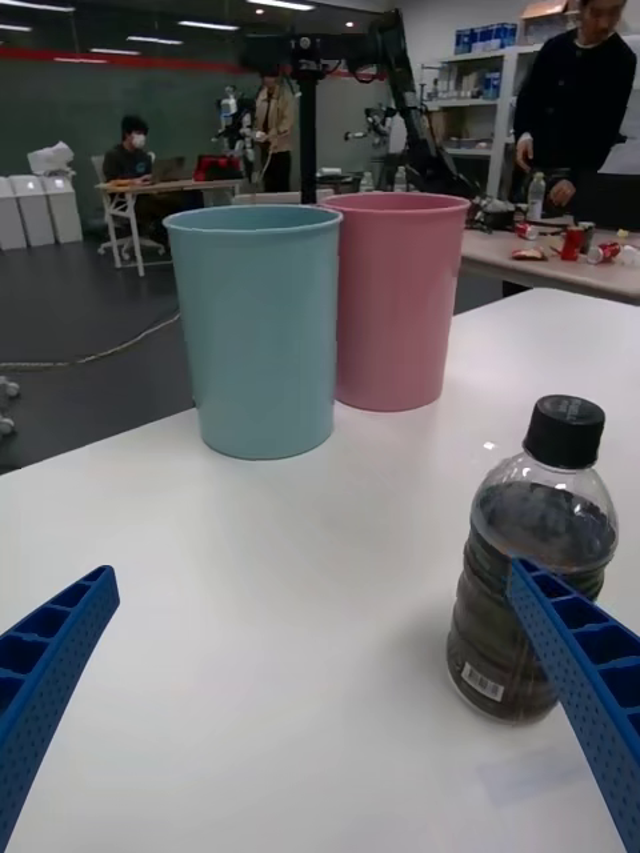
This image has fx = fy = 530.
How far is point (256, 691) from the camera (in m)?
0.312
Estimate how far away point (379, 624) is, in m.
0.352
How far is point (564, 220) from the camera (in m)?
2.354
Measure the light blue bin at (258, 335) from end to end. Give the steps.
True span ≈ 26.8 cm
Edges: (252, 206), (262, 459)
Span in the image = √((262 − 252)² + (459 − 206)²) = 253 px
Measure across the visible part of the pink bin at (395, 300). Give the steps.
True span ≈ 26.8 cm
Edges: (396, 192), (396, 411)
Span in the image = 411 − 192 = 219 px
